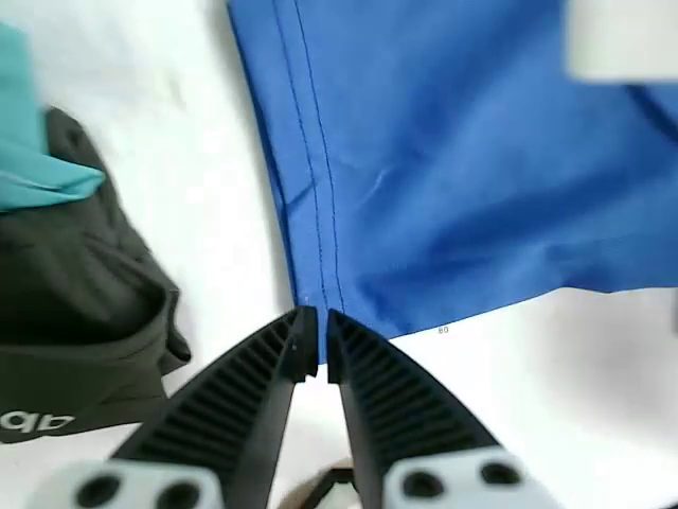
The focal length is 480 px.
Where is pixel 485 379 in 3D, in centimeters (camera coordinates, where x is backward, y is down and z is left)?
(-24.8, 6.4, -7.6)

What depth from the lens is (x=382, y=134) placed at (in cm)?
18.6

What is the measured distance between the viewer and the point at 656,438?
26.8 cm

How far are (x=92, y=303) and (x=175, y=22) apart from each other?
10.6 centimetres

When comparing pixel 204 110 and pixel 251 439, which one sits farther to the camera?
pixel 204 110

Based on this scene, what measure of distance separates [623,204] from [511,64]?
0.075 m

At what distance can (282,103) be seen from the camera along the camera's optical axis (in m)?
0.175

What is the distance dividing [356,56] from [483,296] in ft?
0.362

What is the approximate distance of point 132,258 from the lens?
19.7 cm

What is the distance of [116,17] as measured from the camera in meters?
0.169

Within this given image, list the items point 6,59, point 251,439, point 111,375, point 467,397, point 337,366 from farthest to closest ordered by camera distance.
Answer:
point 467,397
point 111,375
point 6,59
point 337,366
point 251,439

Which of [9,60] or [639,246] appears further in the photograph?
[639,246]

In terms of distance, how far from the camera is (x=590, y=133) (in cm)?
18.7

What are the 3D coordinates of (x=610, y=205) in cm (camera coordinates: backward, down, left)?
(-19.6, -2.0, -11.1)

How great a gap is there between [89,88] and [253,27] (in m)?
0.069

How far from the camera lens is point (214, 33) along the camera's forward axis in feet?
0.565

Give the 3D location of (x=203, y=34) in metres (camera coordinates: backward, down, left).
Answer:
(-0.172, -0.079, 0.048)

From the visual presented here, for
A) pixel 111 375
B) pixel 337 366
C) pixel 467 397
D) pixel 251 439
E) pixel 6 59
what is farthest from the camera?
pixel 467 397

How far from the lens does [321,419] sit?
0.856 feet

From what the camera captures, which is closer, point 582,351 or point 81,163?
point 81,163

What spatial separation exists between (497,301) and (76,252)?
0.552ft

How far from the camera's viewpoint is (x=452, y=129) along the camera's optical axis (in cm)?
18.5

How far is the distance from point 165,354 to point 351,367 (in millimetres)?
143
